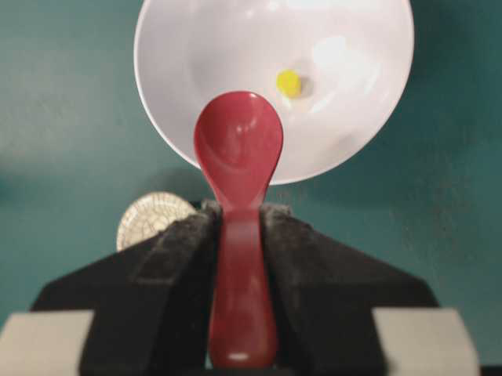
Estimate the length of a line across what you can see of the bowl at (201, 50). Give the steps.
True span ≈ 14.1 cm
Opposite edges: (139, 92), (401, 92)
Span in the image = 401 - 139 = 262 px
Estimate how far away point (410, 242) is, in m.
0.31
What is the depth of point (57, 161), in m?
0.37
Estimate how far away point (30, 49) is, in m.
0.38
